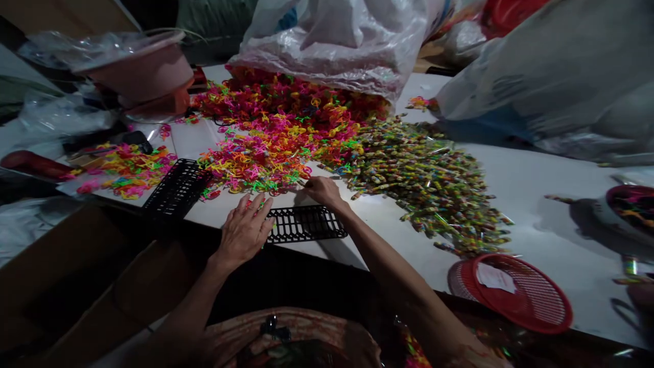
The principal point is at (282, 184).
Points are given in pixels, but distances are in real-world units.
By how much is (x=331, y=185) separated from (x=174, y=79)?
0.69 metres

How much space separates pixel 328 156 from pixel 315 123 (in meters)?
0.18

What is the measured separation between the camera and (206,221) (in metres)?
0.39

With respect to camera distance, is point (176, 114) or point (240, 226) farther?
point (176, 114)

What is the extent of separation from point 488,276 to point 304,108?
68.5cm

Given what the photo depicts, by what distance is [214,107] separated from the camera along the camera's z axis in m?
0.60

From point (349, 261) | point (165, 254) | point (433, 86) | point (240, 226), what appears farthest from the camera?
point (433, 86)

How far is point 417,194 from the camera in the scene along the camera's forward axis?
39.9cm

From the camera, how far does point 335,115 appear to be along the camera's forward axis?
496 millimetres

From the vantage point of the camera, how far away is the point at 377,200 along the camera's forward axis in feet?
1.41

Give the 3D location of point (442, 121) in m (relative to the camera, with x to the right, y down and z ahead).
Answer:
(0.584, -0.306, 0.593)

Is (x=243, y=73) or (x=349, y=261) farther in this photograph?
(x=243, y=73)

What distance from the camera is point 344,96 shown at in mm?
510

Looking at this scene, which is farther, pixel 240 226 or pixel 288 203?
pixel 288 203

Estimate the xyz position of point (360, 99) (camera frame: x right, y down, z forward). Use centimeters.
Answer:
(24.5, -35.5, 51.2)

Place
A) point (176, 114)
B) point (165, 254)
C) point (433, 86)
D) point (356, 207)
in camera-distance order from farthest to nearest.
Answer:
point (433, 86) → point (176, 114) → point (165, 254) → point (356, 207)

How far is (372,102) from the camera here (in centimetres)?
52.7

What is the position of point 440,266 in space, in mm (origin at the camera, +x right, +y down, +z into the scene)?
(328, 227, 339)

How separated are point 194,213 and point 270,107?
526 millimetres

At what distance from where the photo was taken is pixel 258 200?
312mm

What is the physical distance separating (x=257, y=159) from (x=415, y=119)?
2.067ft

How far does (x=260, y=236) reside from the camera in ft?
0.86

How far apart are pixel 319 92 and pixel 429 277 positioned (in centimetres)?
67.7
